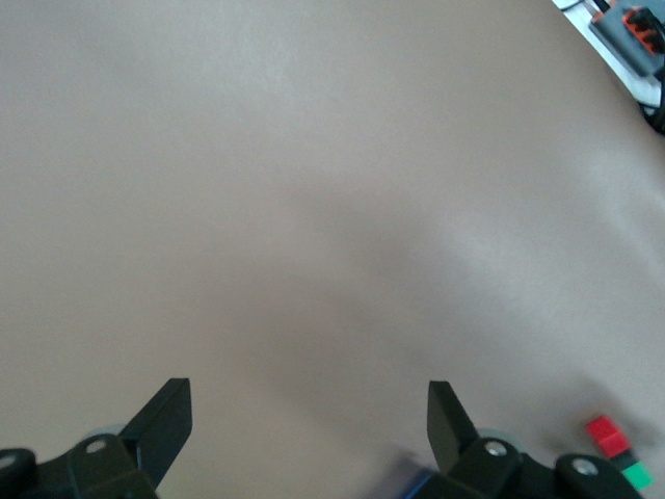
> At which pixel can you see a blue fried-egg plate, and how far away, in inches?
The camera can't see the blue fried-egg plate from here.
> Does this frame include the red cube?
yes
